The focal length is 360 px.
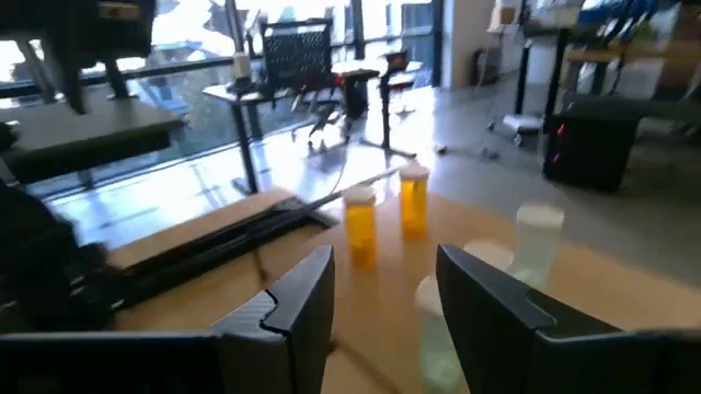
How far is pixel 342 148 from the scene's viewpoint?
334.7cm

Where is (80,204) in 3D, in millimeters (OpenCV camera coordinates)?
(-2103, 49, 2659)

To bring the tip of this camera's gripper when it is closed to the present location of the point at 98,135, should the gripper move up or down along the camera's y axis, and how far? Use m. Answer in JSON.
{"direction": "up", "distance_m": 0.147}

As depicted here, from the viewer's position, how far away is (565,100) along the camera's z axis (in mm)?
2431

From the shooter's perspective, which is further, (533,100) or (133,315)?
(533,100)

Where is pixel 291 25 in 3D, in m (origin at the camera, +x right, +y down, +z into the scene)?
(-0.377, -0.981, 2.014)

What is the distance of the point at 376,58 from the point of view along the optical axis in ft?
9.358

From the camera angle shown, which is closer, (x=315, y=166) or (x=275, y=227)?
(x=275, y=227)

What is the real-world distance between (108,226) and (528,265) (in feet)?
9.119

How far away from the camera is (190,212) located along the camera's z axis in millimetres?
2451

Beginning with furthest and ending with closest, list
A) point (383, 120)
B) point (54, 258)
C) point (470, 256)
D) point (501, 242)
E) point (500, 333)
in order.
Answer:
point (383, 120)
point (54, 258)
point (501, 242)
point (470, 256)
point (500, 333)

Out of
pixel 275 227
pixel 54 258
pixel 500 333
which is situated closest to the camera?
pixel 500 333

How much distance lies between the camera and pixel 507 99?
444.4 cm

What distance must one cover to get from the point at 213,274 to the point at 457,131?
129.76 inches

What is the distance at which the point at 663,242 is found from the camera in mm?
1790

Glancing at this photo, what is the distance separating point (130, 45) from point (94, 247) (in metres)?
0.430

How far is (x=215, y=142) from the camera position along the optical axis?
11.255 ft

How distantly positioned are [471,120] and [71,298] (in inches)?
149.34

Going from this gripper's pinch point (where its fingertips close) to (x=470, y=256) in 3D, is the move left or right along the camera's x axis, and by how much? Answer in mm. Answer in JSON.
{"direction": "right", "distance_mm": 19}

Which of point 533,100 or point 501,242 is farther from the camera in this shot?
point 533,100

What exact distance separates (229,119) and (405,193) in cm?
343.8

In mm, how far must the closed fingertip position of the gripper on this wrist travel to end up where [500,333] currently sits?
45

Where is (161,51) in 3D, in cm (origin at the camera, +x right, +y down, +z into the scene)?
(-164.7, -122.2, 294.7)

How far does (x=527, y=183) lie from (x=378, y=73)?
130.5 centimetres

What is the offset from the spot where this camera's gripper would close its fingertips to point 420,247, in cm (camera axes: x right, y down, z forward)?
(4.2, 2.4, 18.9)

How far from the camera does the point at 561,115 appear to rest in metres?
2.286

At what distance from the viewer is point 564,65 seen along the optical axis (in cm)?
266.5
